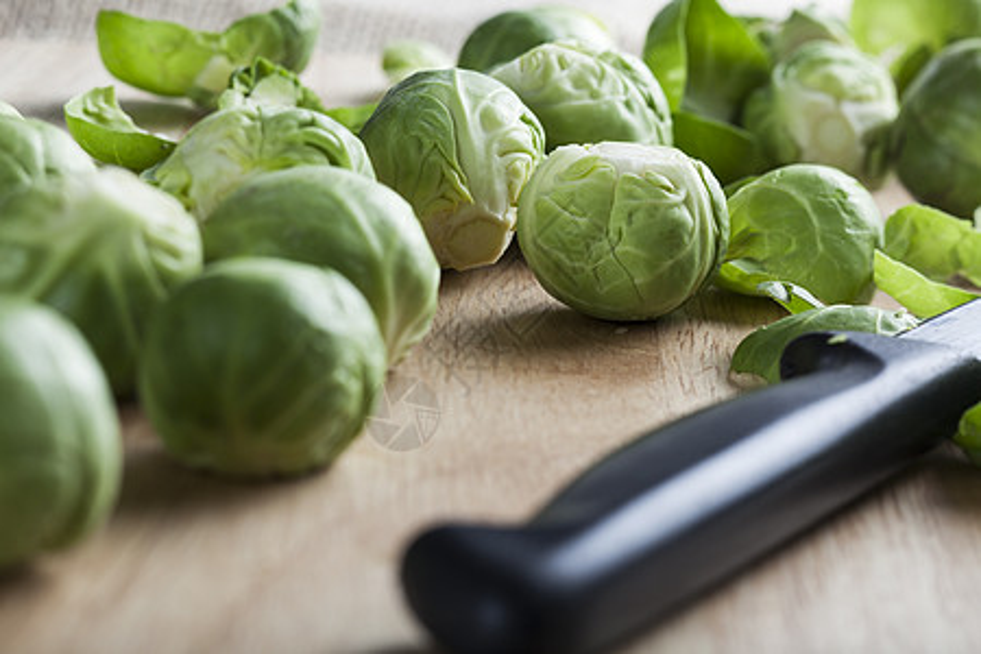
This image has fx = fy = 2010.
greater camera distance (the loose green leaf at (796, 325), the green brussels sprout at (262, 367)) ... The loose green leaf.
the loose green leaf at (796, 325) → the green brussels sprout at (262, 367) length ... 10.4 centimeters.
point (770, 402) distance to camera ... 27.6 centimeters.
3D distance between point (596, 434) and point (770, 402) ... 3.9 centimeters.
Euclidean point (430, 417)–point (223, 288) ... 5.0 centimeters.
